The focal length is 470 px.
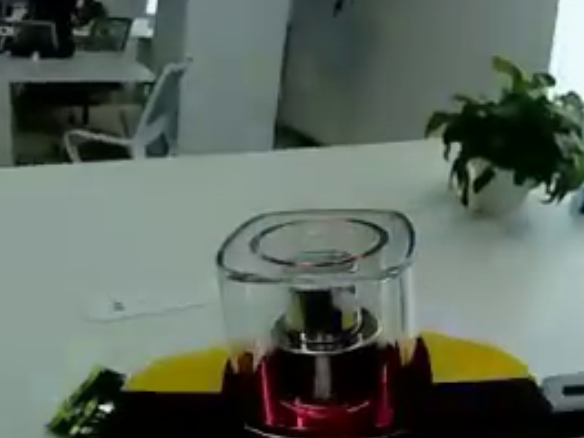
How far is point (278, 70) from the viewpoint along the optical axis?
10.405ft

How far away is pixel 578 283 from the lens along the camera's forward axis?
2.463 feet

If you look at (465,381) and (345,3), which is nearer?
(465,381)

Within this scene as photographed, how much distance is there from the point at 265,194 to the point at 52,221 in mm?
460

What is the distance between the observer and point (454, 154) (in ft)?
4.67

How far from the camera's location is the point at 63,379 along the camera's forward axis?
463 mm

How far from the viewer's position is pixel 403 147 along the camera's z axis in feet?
5.02

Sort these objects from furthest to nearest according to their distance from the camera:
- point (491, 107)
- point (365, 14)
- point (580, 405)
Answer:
point (365, 14) → point (491, 107) → point (580, 405)

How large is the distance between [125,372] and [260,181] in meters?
0.68

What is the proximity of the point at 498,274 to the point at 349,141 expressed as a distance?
9.529ft

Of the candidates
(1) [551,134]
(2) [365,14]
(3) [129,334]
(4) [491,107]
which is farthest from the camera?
(2) [365,14]

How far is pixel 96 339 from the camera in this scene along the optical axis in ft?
1.76

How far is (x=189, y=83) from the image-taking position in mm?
2868

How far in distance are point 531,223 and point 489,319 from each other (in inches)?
18.32

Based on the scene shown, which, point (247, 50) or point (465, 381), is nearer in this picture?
point (465, 381)

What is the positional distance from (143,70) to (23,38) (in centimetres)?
123.9

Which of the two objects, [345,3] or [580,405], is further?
[345,3]

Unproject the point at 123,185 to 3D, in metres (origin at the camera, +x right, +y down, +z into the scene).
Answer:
(-0.368, -0.062, 0.978)

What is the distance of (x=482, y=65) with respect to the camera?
2543 mm

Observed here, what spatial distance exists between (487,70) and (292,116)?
2.01 m

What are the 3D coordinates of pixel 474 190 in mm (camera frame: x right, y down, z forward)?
(409, -55, 1004)

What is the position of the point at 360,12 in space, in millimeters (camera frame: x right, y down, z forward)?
(519, -1558, 3288)

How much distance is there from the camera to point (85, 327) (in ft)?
1.81
